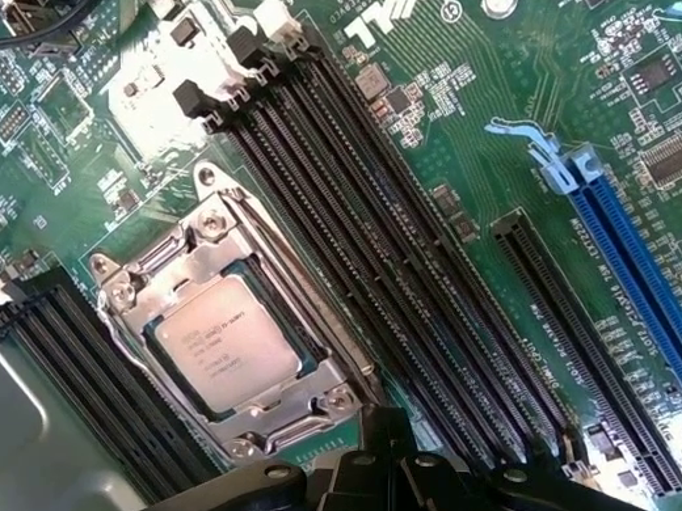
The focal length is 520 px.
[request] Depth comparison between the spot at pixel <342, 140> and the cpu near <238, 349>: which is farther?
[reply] cpu near <238, 349>
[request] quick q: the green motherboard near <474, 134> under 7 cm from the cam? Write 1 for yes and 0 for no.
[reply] 0
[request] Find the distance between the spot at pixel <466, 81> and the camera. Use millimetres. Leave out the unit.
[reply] 134
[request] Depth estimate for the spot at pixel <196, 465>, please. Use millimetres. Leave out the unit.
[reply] 196
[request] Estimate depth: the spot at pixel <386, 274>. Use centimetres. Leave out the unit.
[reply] 14.9
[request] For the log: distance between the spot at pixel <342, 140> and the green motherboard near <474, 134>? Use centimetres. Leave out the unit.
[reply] 3.5
